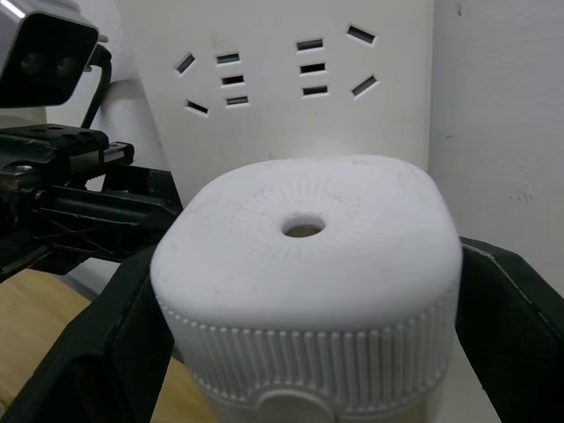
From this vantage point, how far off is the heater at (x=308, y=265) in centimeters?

6.0 centimeters

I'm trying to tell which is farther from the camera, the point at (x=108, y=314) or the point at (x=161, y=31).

the point at (x=161, y=31)

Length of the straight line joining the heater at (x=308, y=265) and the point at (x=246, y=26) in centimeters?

6.5 centimeters

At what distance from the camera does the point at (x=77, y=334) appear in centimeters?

6.0 centimeters

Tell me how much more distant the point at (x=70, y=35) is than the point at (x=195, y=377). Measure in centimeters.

5.2 centimeters

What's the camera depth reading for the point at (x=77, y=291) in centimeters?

40.4 centimeters

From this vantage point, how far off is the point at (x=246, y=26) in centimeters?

8.8 centimeters

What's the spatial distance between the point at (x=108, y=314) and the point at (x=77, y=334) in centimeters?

0.6 centimeters

